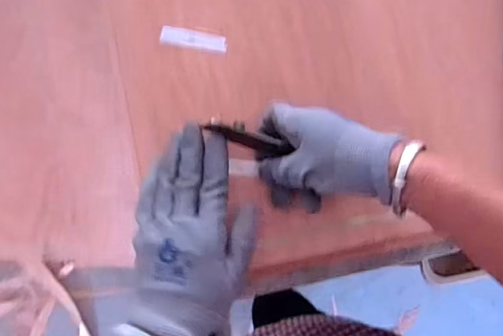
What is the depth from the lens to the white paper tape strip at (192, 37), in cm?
39.6
